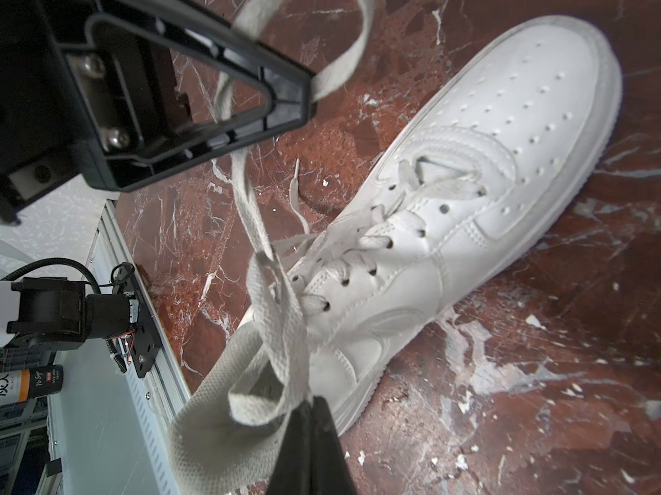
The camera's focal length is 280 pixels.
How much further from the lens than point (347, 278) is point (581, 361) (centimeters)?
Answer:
2.5 cm
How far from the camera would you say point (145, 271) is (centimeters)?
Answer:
44.3 cm
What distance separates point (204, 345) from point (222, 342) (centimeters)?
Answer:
3.5 cm
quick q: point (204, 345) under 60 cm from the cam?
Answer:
Yes
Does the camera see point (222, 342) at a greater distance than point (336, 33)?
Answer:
Yes
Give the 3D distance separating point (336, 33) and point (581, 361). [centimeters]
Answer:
29.3 cm
